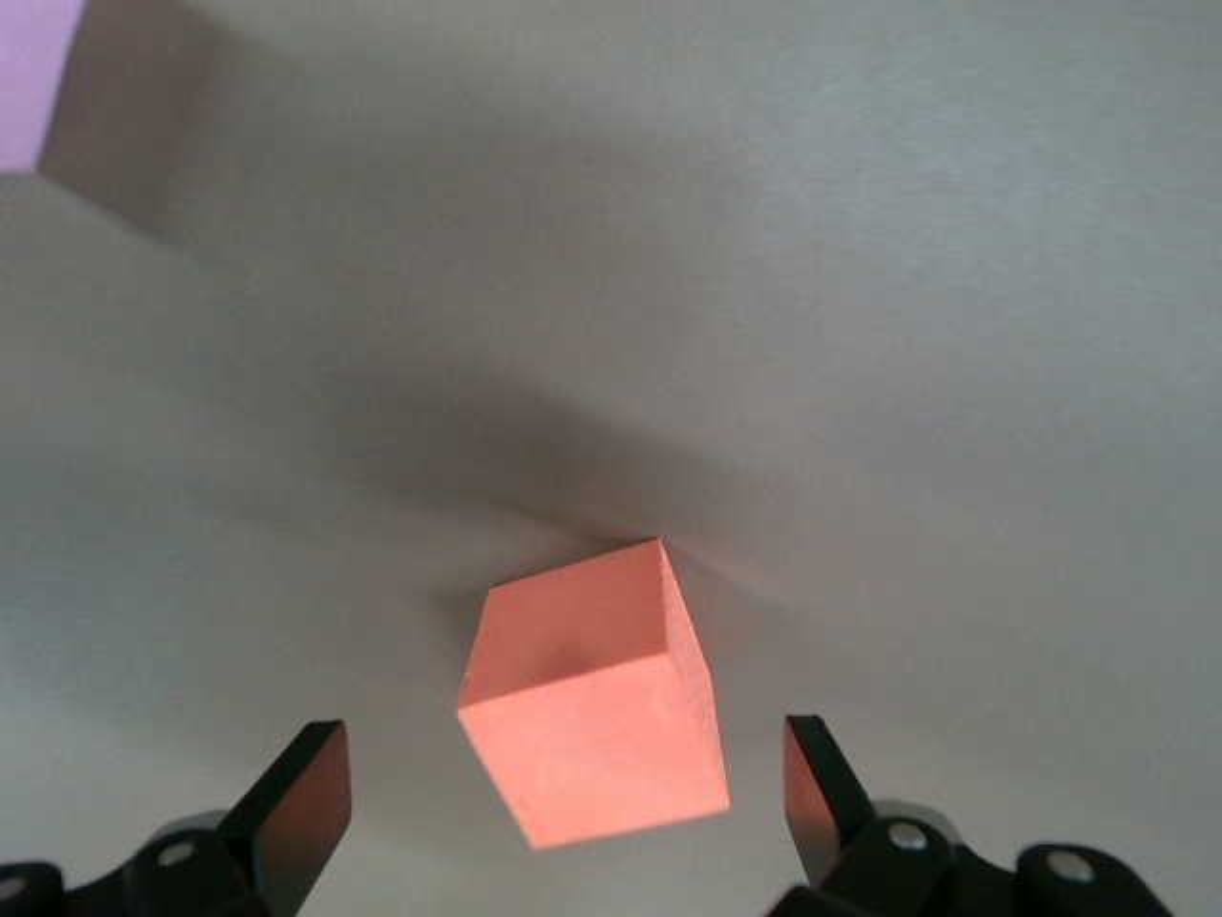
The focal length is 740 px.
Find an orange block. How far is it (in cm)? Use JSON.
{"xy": [594, 703], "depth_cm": 19.7}
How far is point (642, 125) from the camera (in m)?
0.195
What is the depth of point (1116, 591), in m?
0.243
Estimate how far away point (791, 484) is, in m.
0.233
